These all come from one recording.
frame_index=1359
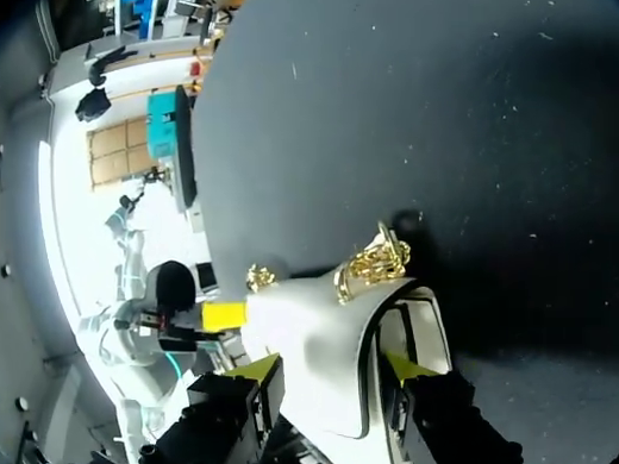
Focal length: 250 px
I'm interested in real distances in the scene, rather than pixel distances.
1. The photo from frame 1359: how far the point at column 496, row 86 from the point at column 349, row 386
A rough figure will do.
13 cm.
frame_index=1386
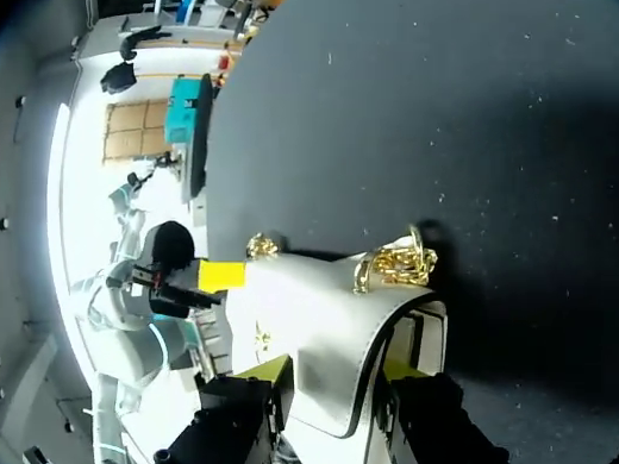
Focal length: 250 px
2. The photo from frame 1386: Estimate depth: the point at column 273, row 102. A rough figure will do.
26 cm.
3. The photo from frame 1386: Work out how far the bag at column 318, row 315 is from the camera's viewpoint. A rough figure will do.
11 cm.
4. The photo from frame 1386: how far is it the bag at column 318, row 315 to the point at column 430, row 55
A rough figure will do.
14 cm.
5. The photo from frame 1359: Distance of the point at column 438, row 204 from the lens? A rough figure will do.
10 cm.
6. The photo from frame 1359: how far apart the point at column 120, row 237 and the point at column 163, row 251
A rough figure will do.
167 cm.
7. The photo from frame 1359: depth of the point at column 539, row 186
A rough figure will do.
6 cm.
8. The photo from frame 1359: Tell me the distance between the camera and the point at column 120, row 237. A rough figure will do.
103 cm.
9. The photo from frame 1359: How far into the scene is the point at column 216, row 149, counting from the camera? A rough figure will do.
40 cm.
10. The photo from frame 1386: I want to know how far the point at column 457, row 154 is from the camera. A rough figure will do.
9 cm.
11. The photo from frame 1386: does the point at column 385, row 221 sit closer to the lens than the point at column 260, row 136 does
Yes.
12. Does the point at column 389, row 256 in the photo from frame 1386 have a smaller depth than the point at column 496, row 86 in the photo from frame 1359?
No.
